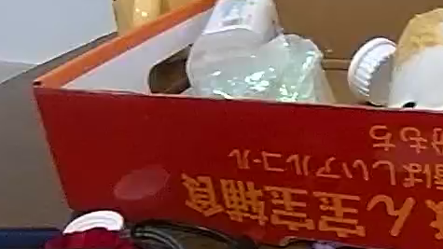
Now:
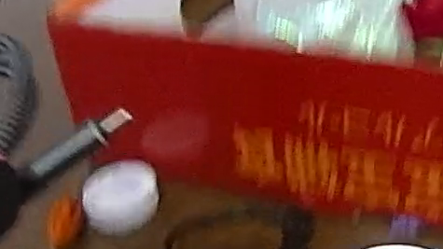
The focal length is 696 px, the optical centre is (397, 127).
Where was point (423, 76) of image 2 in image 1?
[318, 118]
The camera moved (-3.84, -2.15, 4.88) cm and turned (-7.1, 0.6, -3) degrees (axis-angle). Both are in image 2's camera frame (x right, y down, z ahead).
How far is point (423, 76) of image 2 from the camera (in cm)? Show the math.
Match in image 1: (318, 118)
Lens distortion: small
Without the rotation = (318, 118) rotated by (7.1, -0.6, 3) degrees = (313, 27)
Parallax in x = 313 - 423 = -110 px
Pixels from centre = 313 - 397 = -84 px
Depth = (focal length × move right - pixels from centre × move ahead) / parallax = (696 × (-3.84) - (-84) × 4.88) / (-110) = (-2672.64 - (-409.92)) / (-110) = -2262.72 / (-110) = 20.6 cm
